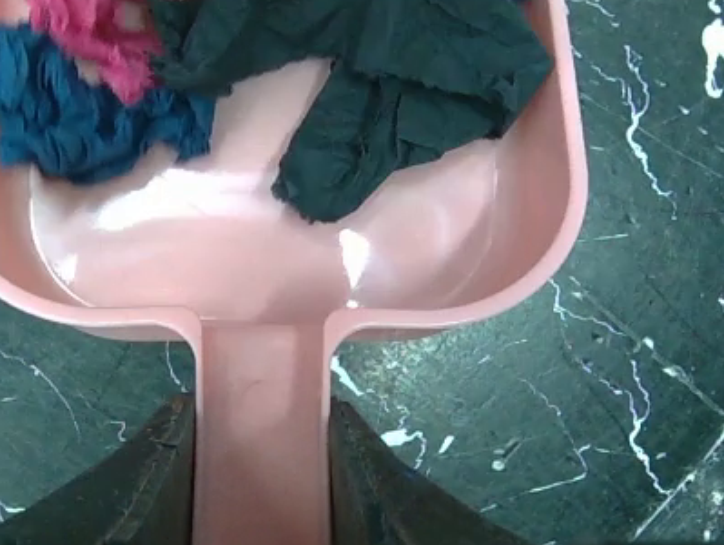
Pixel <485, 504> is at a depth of 0.212 m.
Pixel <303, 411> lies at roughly 0.137 m from the camera.
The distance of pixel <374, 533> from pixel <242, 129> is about 0.127 m.
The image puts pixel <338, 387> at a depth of 0.204 m.
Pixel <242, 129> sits 0.183 m from the camera.
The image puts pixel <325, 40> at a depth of 0.179 m.
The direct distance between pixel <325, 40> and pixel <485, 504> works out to 0.137 m.
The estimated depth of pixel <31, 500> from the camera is 0.193 m.
